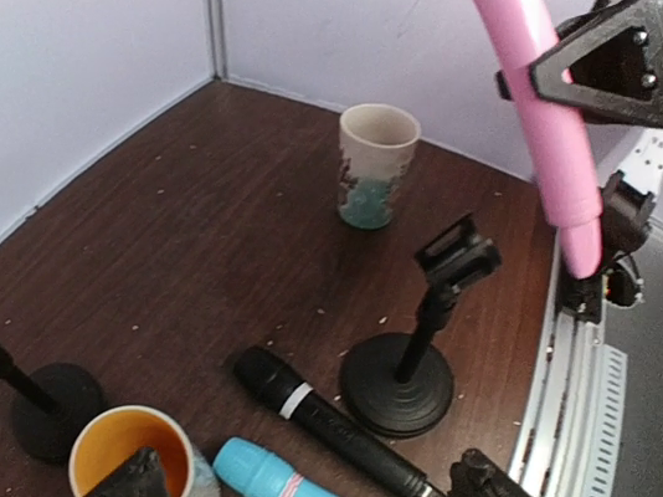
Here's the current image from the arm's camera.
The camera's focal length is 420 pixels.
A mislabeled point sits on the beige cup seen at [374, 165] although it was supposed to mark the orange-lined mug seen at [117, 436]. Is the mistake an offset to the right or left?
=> Right
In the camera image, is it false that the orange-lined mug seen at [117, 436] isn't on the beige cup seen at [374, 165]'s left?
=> Yes
